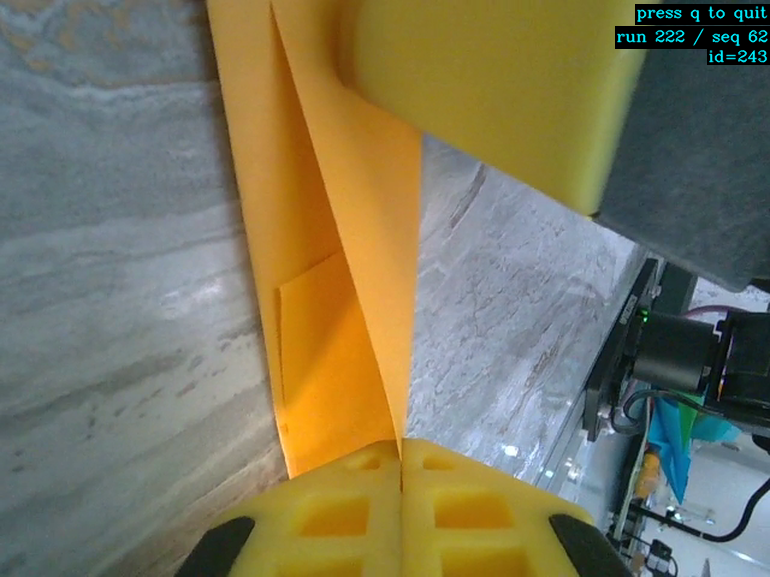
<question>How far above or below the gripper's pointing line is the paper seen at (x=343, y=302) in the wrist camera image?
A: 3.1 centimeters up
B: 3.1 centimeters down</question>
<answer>A</answer>
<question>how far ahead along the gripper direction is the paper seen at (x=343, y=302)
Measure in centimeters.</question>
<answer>1.1 centimeters</answer>
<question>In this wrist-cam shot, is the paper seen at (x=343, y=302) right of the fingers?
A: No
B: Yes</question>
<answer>A</answer>
